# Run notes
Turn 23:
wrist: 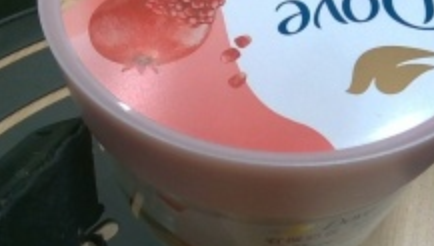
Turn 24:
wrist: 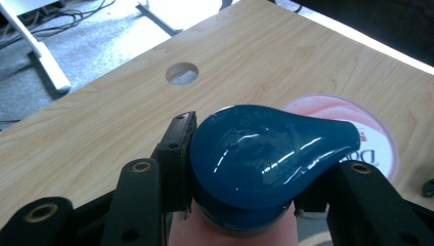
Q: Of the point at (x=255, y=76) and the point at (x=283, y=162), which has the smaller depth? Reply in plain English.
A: The point at (x=283, y=162) is closer.
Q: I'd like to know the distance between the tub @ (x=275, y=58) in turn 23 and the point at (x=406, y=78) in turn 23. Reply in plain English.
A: Best guess: 2.1 cm.
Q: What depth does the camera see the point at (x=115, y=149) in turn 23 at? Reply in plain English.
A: Roughly 7.6 cm.
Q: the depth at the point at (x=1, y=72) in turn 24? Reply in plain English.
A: Depth: 128.9 cm.
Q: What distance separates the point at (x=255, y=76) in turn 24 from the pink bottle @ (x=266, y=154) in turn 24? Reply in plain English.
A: I get 26.3 cm.
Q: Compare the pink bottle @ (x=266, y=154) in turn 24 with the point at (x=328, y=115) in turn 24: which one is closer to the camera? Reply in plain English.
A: The nearer one is the pink bottle @ (x=266, y=154) in turn 24.
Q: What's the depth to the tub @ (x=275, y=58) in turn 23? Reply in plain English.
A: 6.9 cm or so.
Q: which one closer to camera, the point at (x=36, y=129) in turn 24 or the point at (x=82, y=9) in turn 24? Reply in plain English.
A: The point at (x=36, y=129) in turn 24 sits closer.
